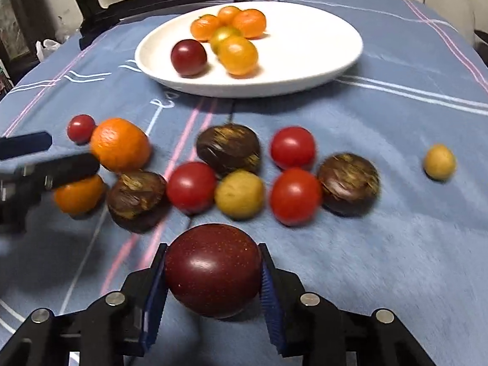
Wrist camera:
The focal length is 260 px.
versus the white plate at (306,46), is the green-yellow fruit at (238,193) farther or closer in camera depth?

closer

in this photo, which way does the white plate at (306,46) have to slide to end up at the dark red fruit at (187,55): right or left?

left

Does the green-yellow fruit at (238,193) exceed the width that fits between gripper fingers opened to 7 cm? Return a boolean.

false

